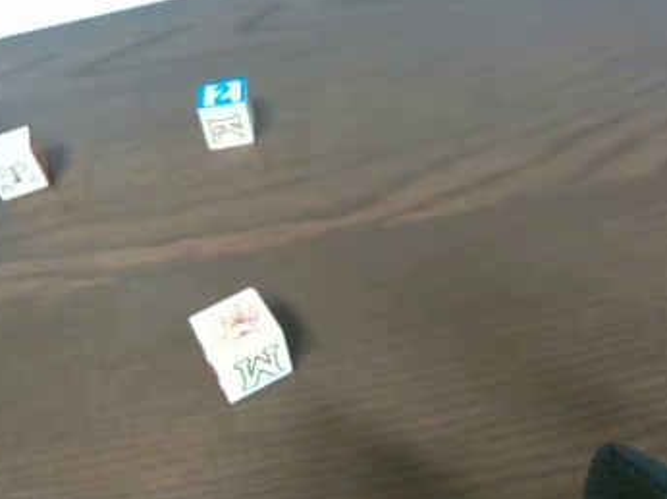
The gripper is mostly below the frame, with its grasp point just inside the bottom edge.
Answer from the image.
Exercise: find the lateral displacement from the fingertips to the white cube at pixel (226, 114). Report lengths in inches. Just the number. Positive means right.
-1.2
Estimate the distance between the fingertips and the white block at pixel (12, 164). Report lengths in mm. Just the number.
336
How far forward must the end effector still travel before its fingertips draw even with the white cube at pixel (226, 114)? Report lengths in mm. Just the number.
304
